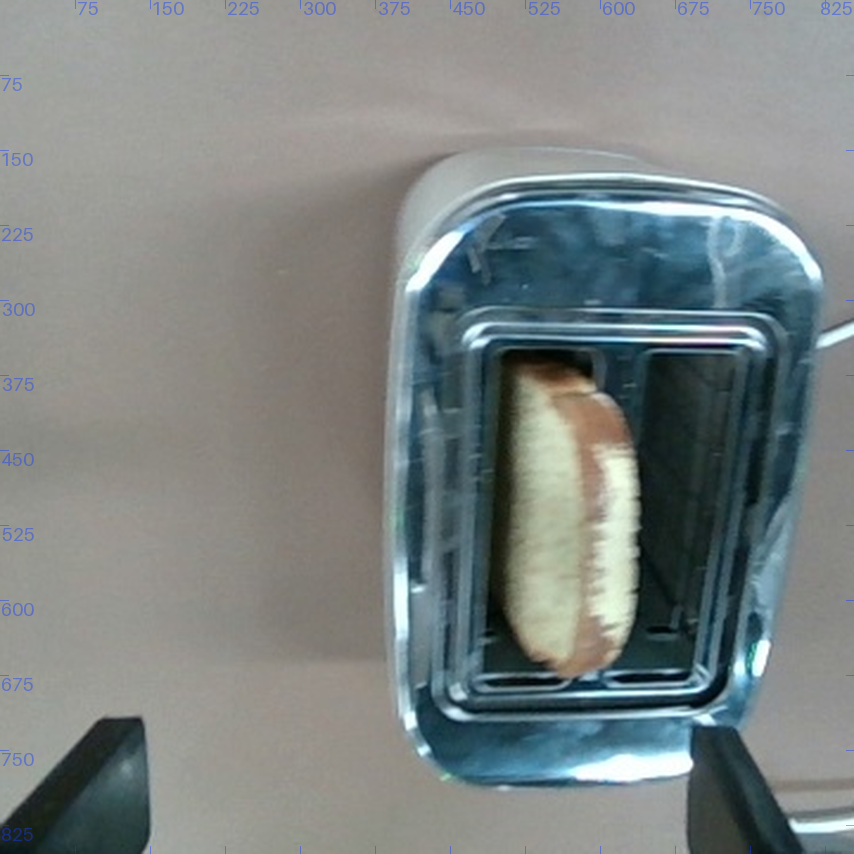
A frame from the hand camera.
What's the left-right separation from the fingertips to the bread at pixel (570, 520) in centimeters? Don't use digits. Four centimetres right
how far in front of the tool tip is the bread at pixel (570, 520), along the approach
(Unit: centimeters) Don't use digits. Fourteen centimetres
